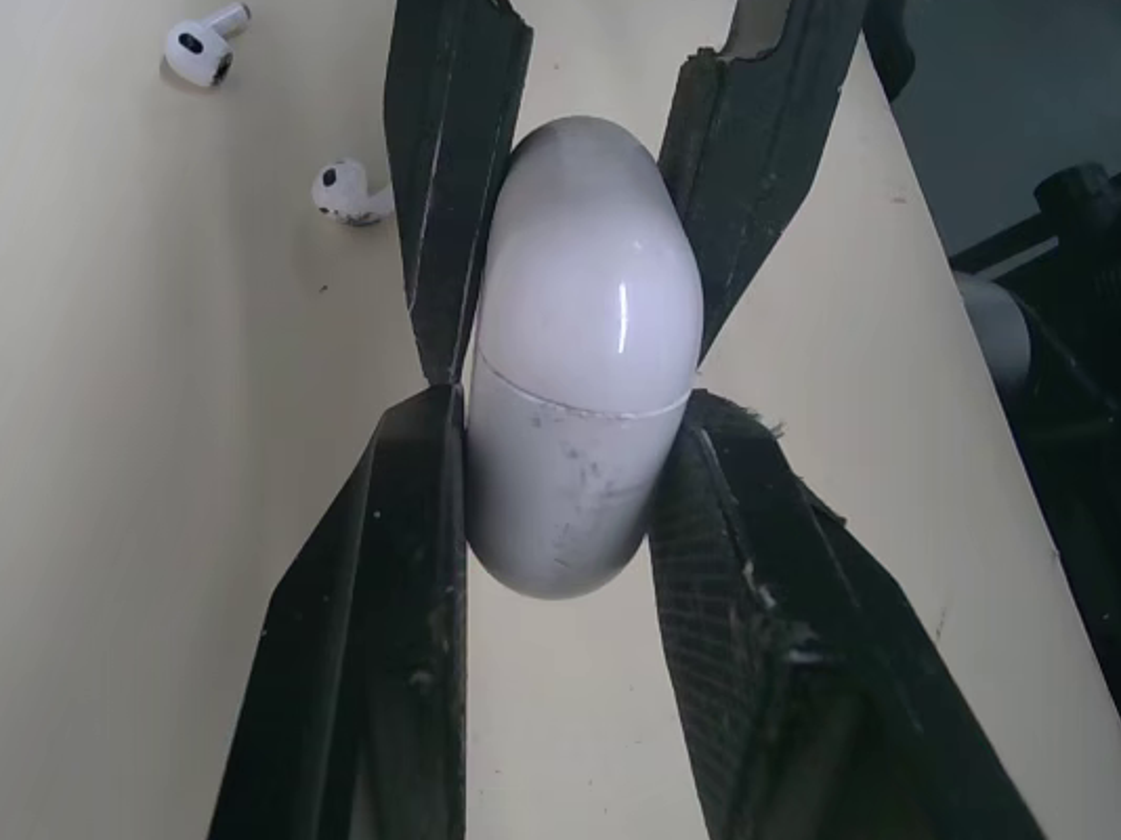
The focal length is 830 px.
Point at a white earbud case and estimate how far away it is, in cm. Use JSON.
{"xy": [580, 381], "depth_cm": 6.9}
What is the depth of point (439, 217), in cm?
9.1
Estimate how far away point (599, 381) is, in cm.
6.9
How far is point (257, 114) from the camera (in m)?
0.228
